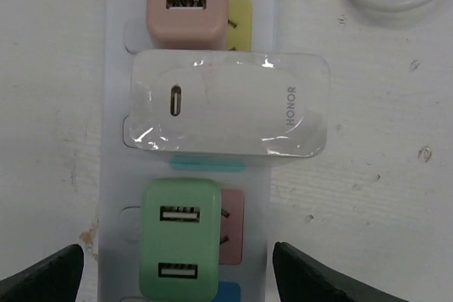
Which way, left or right in the camera's view, would the white HONOR charger move if kicked on the side turned toward the white power strip?
a: left
b: right
b: right

Of the left or right border of the picture, which does the white power strip sit nearer to?
a: right
b: left
b: left

Would the white HONOR charger lead if the white HONOR charger and the white power strip got reeled in toward the camera together?
a: no
b: yes
b: yes

